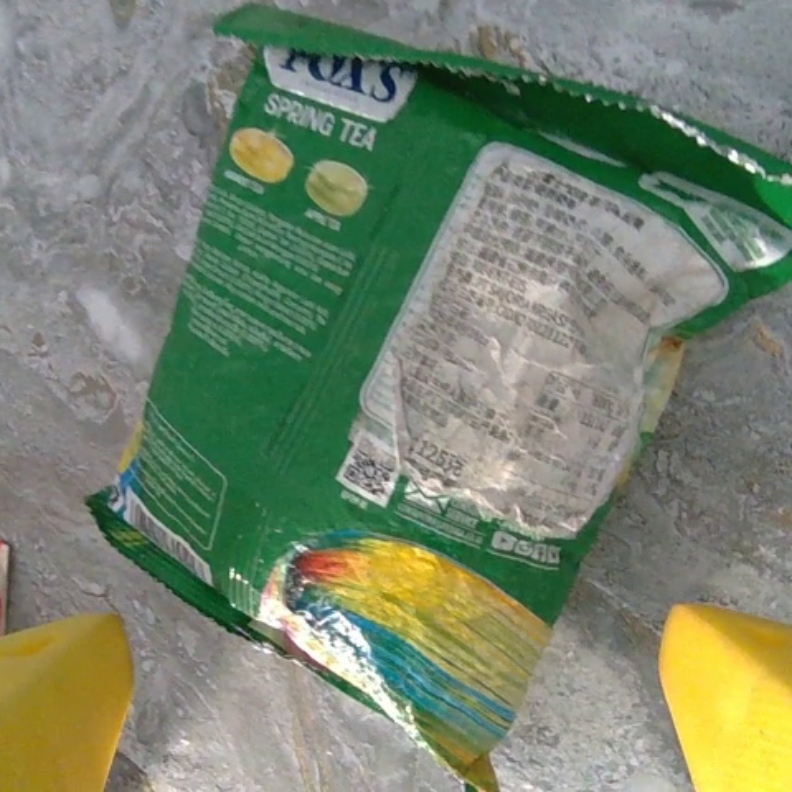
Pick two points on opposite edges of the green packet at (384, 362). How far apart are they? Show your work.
Physical size ≈ 14.8 cm
Edge pixels: (217, 621), (567, 81)
Size in pixels = √((567 - 217)² + (621 - 81)²) = 644 px
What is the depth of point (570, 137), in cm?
11.9
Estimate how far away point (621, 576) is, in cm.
15.0
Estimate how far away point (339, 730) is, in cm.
18.3
